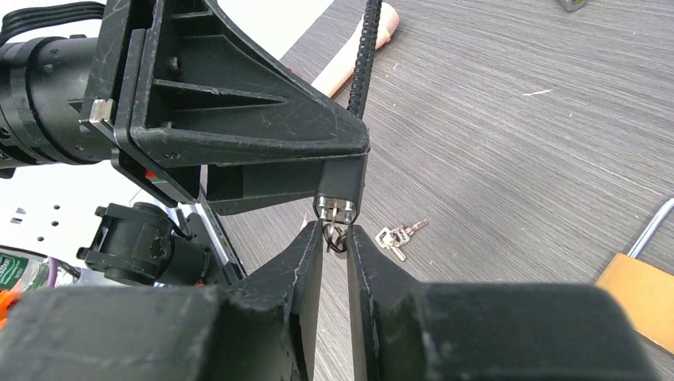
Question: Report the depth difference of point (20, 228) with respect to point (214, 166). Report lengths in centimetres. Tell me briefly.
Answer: Estimated 16.1 cm.

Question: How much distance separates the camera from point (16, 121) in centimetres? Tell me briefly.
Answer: About 14.2 cm from the camera.

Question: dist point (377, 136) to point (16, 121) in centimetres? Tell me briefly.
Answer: Roughly 34.2 cm in a straight line.

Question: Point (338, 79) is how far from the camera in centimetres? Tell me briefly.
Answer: Somewhere near 48.4 cm.

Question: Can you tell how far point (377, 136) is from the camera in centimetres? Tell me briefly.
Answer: 42.8 cm.

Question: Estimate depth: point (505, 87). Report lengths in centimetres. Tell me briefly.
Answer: Maybe 36.6 cm.

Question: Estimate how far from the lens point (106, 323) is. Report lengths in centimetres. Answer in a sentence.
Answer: It's roughly 3.2 cm from the lens.

